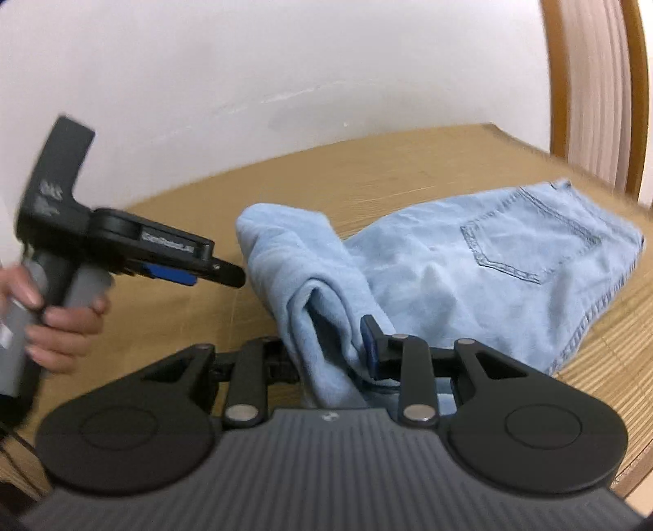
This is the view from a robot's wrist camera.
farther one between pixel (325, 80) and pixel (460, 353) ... pixel (325, 80)
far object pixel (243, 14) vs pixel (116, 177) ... pixel (116, 177)
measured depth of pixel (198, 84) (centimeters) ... 55.5
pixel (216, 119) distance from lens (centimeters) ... 60.9
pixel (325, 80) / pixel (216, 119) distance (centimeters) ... 26.2
